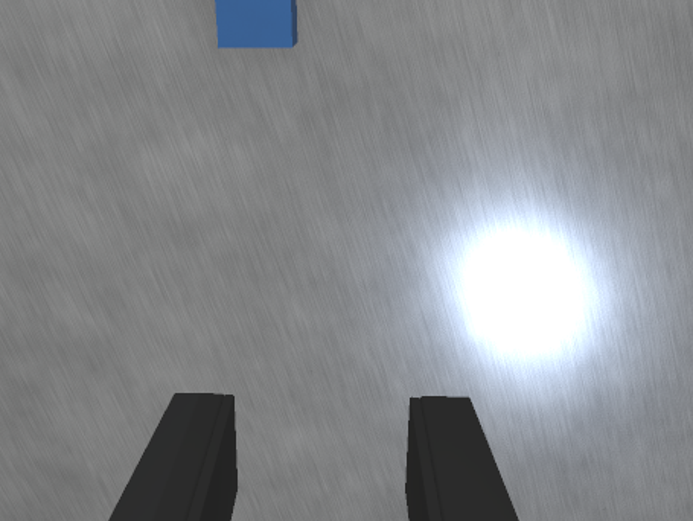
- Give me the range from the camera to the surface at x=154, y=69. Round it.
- 15 inches
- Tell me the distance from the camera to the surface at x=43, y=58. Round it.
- 15 inches
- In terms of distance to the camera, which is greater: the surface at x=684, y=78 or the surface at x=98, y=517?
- The surface at x=98, y=517
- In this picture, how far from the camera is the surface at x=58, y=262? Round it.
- 17 inches
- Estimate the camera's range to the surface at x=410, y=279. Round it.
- 17 inches
